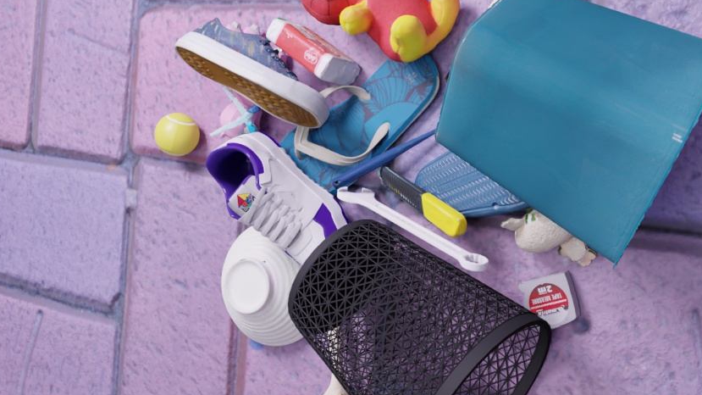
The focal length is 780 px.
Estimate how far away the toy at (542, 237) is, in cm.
88.2
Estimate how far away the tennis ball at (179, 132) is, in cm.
117.2
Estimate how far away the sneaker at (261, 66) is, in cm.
100.9
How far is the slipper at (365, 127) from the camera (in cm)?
102.5
